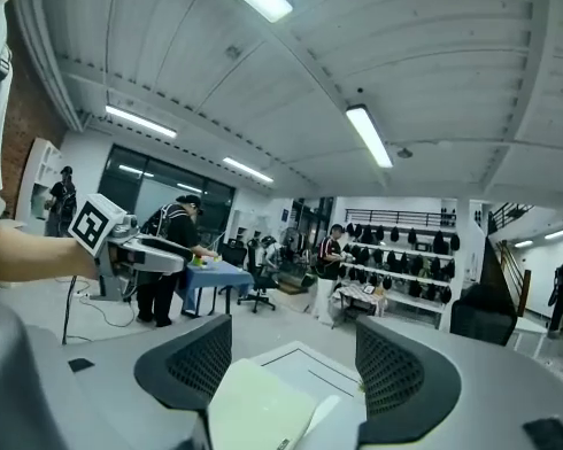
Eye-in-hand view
**Question:** What's the range from the camera to the spot at 252,364? Tell me briefly.
**Answer:** It's about 0.5 m away.

**Question:** Which one is less deep in the scene, the spot at 333,149 or the spot at 416,136? Tell me briefly.
**Answer:** The spot at 416,136 is nearer the lens.

**Question:** What's the camera depth reading for the spot at 290,390? Tell me briefly.
**Answer:** I'd say 0.4 m.

**Question:** Measure how far the spot at 294,319 and the spot at 416,136 are from each other. Tell me briefly.
**Answer:** They're about 3.3 m apart.

**Question:** How far is the spot at 290,390 to the spot at 305,79? Tell me briefly.
**Answer:** Around 2.3 m.

**Question:** For this image, is the spot at 294,319 less than 1 m away from the camera?
**Answer:** no

